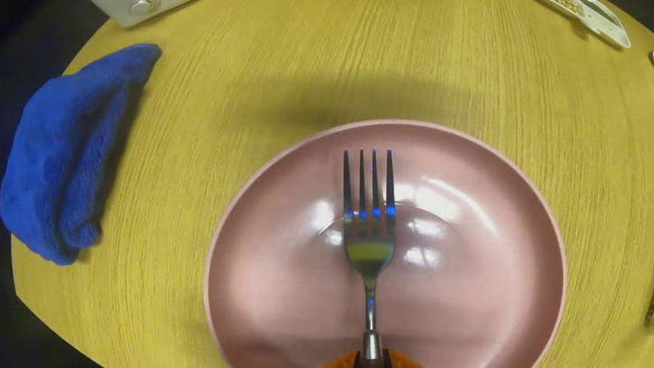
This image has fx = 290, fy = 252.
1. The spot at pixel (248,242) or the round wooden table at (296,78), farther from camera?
round wooden table at (296,78)
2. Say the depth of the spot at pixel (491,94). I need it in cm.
17.7
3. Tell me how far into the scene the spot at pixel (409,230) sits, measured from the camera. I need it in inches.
6.0
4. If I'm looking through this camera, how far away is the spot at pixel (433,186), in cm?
15.5
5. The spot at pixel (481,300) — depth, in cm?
14.1
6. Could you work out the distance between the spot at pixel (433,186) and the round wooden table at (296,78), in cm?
12.3
